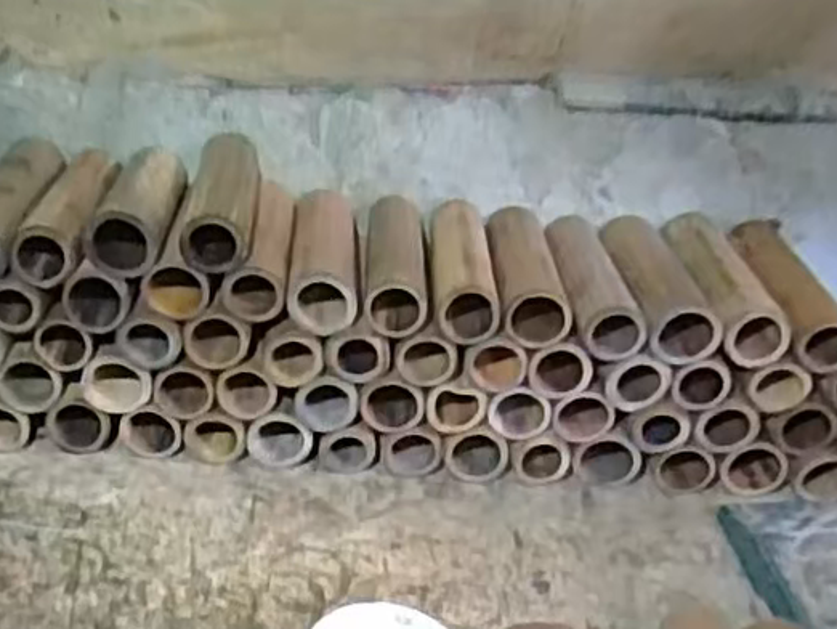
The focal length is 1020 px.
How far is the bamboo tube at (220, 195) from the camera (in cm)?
87.1
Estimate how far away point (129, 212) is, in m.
0.848
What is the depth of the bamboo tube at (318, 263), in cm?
90.0
